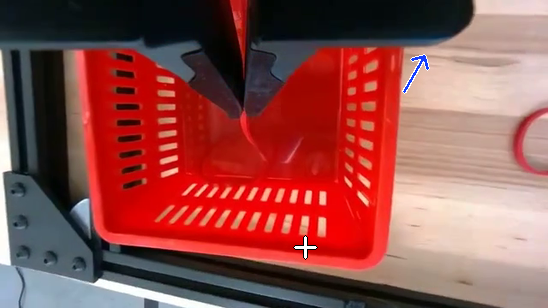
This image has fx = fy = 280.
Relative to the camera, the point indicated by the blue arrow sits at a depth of 13.2 cm.
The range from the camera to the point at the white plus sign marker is 10.2 cm.
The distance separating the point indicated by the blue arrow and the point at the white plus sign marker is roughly 10.5 cm.
